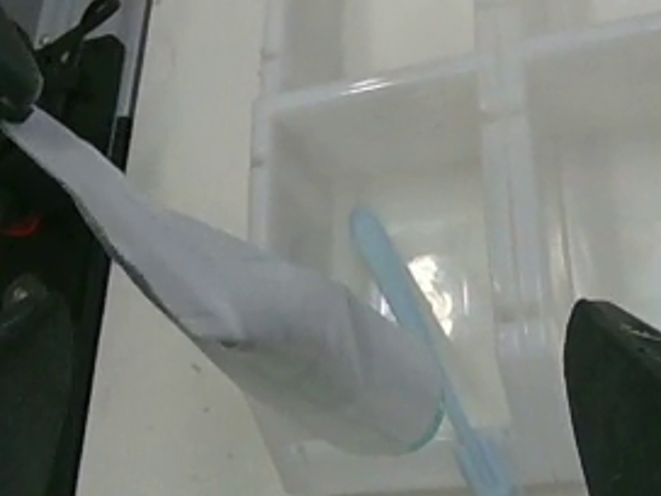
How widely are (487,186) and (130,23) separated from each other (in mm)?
342

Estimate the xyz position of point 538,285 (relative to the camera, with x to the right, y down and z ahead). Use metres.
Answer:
(0.081, 0.014, 0.376)

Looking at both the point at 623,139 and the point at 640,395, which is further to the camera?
the point at 623,139

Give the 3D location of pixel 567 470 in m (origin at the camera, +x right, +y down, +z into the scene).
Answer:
(0.096, 0.090, 0.390)

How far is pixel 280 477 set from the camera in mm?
435

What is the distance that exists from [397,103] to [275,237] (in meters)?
0.085

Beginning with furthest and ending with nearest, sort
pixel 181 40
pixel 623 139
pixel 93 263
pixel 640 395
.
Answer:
pixel 181 40 > pixel 93 263 > pixel 623 139 > pixel 640 395

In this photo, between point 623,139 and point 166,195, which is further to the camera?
point 166,195

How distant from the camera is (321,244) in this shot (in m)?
0.490

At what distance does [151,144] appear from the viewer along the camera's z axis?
1.953 feet

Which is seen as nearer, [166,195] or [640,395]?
[640,395]

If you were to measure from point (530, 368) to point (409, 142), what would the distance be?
0.151m

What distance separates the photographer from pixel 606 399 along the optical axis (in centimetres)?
13.0

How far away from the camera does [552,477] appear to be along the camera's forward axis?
395 millimetres

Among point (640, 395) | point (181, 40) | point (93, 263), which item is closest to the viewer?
point (640, 395)

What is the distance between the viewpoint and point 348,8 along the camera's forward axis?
0.571 meters

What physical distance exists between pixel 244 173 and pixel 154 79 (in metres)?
0.112

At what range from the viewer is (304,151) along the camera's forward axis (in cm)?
47.5

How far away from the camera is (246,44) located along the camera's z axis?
598mm

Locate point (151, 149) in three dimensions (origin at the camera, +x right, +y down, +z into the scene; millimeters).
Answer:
(-111, -61, 593)

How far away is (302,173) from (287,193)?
0.059ft

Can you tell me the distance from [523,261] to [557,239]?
7.7 cm

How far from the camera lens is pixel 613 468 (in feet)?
0.414
